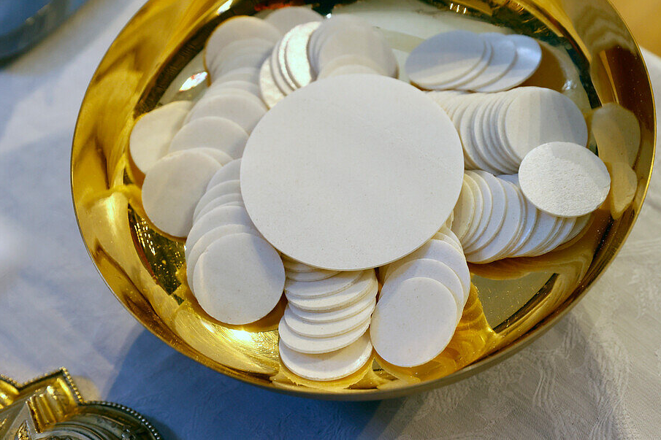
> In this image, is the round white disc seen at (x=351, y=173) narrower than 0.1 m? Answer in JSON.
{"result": true}
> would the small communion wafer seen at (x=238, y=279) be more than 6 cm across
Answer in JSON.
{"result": false}
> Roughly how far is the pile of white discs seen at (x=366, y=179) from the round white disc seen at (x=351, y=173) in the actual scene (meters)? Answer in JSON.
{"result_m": 0.005}
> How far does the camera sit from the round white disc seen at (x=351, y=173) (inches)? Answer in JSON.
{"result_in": 10.1}
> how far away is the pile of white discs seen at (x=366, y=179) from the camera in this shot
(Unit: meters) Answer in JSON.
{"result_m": 0.255}
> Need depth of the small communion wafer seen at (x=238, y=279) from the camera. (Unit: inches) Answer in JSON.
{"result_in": 9.7}
